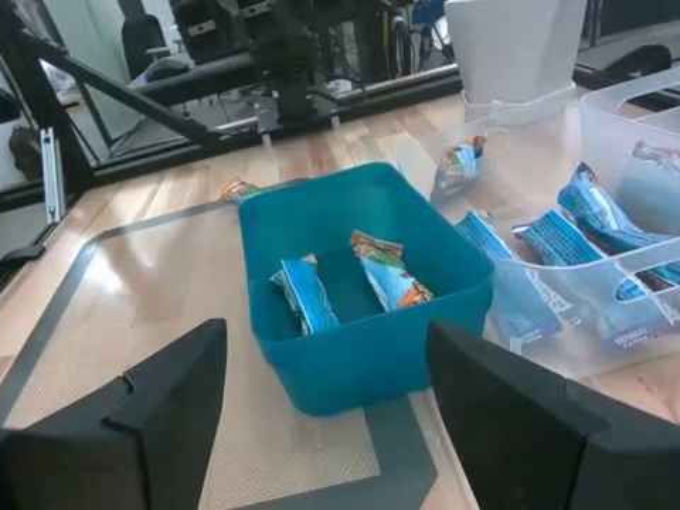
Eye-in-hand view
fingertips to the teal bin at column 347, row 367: 13.5 cm
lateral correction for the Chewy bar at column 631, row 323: Right
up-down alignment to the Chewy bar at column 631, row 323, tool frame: Down 5.3 cm
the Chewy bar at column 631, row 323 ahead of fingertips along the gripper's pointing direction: 10.2 cm
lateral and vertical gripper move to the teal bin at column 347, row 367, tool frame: Right 2.2 cm, down 8.0 cm
